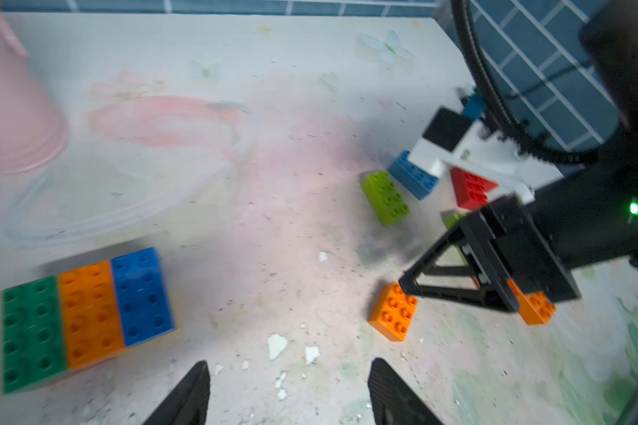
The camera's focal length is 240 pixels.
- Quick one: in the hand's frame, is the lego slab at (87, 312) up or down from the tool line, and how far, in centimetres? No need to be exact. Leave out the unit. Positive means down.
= 4
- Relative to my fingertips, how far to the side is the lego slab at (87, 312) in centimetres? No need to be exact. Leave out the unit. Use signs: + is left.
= 14
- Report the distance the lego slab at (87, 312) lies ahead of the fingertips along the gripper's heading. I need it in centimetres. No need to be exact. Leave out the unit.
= 6
